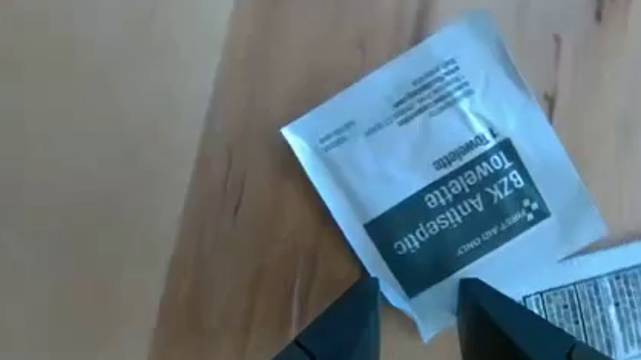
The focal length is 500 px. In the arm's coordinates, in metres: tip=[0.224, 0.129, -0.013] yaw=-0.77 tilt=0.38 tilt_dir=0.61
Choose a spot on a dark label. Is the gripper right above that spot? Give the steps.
Dark label: pixel (479, 206)
Going straight down, the gripper lands at: (427, 297)
Error right in the picture ≈ 0.009 m
Error up in the picture ≈ 0.020 m
Picture right, in the arm's axes = (cos(yaw), sin(yaw)) = (cos(-0.77), sin(-0.77)) = (0.718, -0.696)
Picture up, in the arm's axes = (-sin(yaw), cos(yaw)) = (0.696, 0.718)
Move = error right × picture right + error up × picture up = 0.009 × (0.718, -0.696) + 0.020 × (0.696, 0.718) = (0.020, 0.008) m
New position = tip + move = (0.224, 0.129) + (0.020, 0.008) = (0.244, 0.137) m
Length of the move = √(0.020² + 0.008²) = 0.022 m
Lined up (within 0.02 m)? 0.022 ≥ 0.02, so no
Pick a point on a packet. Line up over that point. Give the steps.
Packet: pixel (431, 152)
Going straight down, the gripper lands at: (427, 297)
Error right in the picture ≈ -0.001 m
Error up in the picture ≈ 0.031 m
Picture right, in the arm's axes = (cos(yaw), sin(yaw)) = (cos(-0.77), sin(-0.77)) = (0.718, -0.696)
Picture up, in the arm's axes = (-sin(yaw), cos(yaw)) = (0.696, 0.718)
Move = error right × picture right + error up × picture up = -0.001 × (0.718, -0.696) + 0.031 × (0.696, 0.718) = (0.021, 0.023) m
New position = tip + move = (0.224, 0.129) + (0.021, 0.023) = (0.245, 0.152) m
Length of the move = √(0.021² + 0.023²) = 0.031 m
Lined up before moving (within 0.02 m)? 0.031 ≥ 0.02, so no
